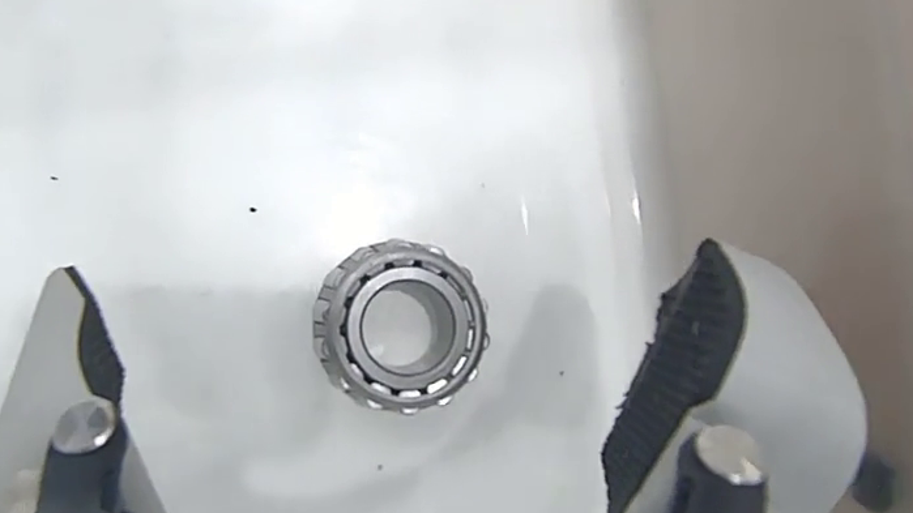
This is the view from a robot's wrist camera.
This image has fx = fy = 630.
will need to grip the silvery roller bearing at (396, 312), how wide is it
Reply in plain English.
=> The silvery roller bearing at (396, 312) has a width of 1.4 inches.
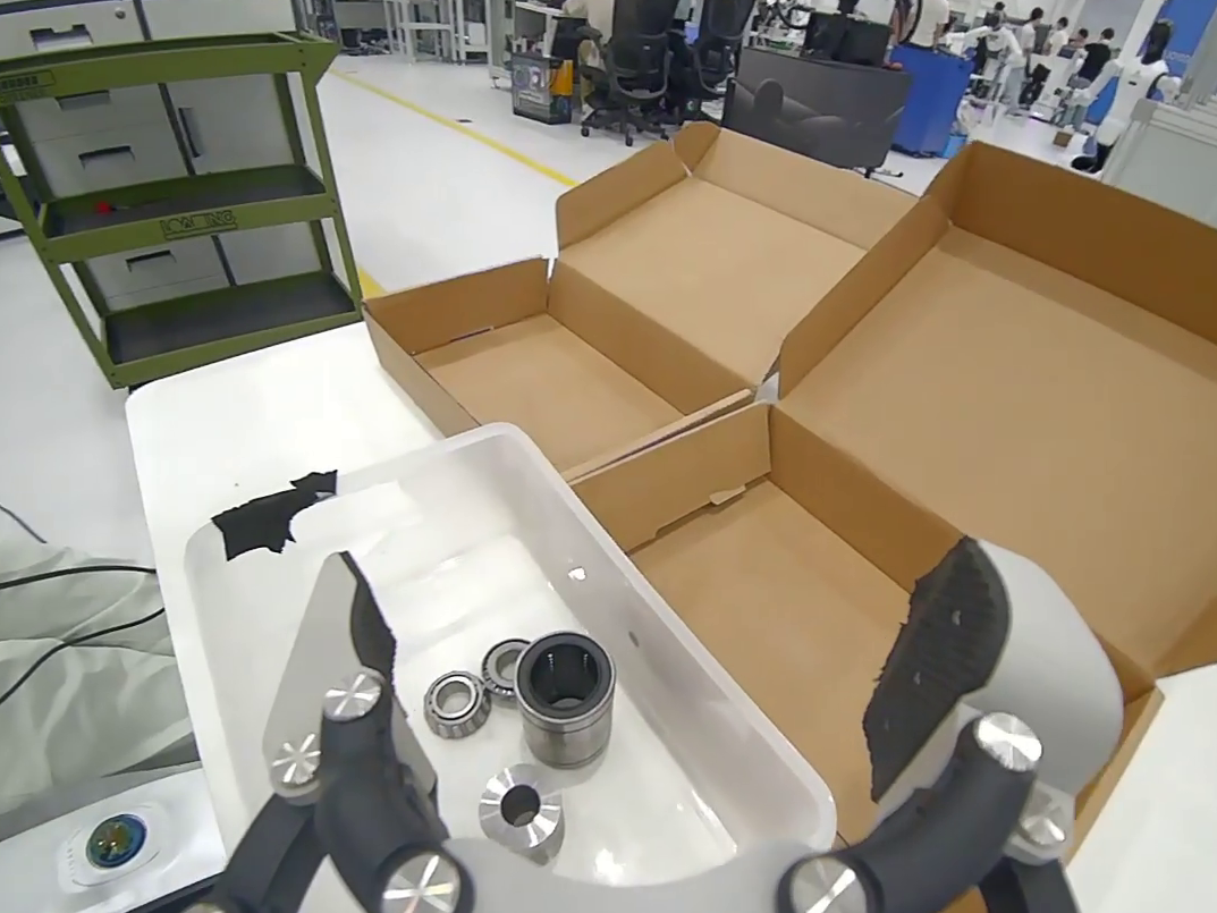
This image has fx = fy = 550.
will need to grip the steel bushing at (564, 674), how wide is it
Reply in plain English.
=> The steel bushing at (564, 674) has a width of 1.9 inches.
